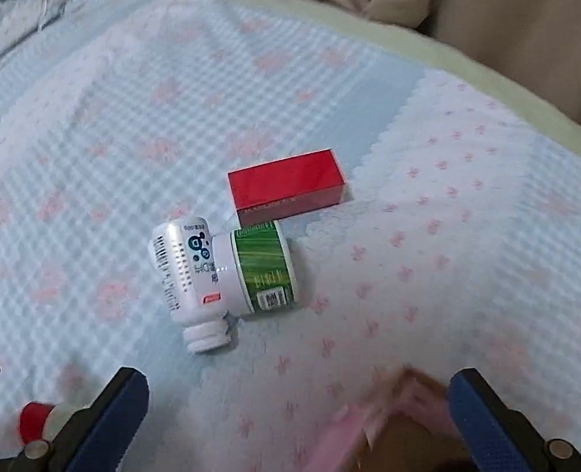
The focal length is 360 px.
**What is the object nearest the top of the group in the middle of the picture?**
It is a small red rectangular box.

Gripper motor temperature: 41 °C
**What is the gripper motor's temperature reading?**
41 °C

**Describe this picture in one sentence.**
A white bottle, a round green and white container and a red box sit close together on a pale patterned cloth, with dark gripper tips showing at the lower edges.

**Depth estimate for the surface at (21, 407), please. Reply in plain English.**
Roughly 243 millimeters.

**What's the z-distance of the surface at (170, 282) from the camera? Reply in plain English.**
258 millimeters, roughly.

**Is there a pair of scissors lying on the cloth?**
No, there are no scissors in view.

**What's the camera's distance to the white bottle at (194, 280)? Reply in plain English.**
Approximately 256 millimeters.

